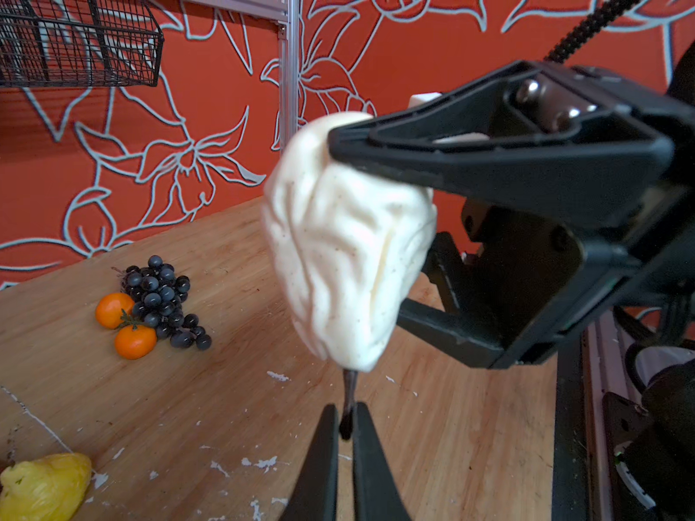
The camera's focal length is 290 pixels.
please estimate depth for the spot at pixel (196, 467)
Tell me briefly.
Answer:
Looking through the camera, the spot at pixel (196, 467) is about 278 mm away.
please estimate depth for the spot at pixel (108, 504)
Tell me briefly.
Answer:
Looking through the camera, the spot at pixel (108, 504) is about 251 mm away.
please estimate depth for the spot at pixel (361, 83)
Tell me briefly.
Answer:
Looking through the camera, the spot at pixel (361, 83) is about 623 mm away.
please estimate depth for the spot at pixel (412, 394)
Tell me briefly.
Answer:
Looking through the camera, the spot at pixel (412, 394) is about 363 mm away.
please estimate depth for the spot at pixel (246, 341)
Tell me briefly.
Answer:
Looking through the camera, the spot at pixel (246, 341) is about 398 mm away.
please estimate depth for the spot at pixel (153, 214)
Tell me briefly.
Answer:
Looking through the camera, the spot at pixel (153, 214) is about 569 mm away.
